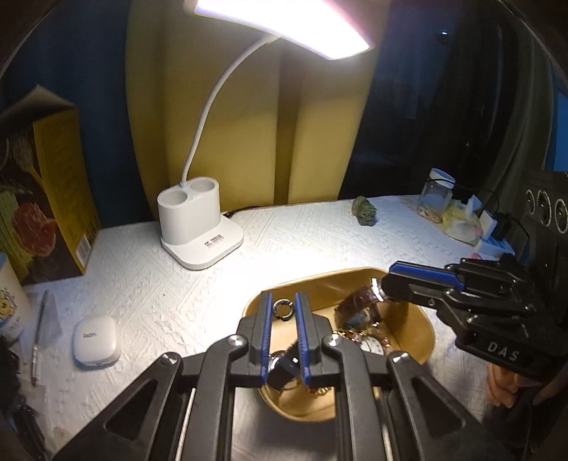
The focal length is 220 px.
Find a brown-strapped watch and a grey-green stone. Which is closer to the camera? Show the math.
Brown-strapped watch: at (358, 301), depth ≈ 18.0 cm
Grey-green stone: at (364, 210), depth ≈ 36.2 cm
Depths: 18.0 < 36.2
Answer: brown-strapped watch
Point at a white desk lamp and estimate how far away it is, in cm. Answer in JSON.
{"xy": [199, 227], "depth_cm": 27.6}
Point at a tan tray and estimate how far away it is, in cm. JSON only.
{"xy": [422, 340], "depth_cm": 16.0}
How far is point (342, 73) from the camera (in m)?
0.234
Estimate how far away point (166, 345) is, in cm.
17.3
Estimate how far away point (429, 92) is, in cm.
40.6
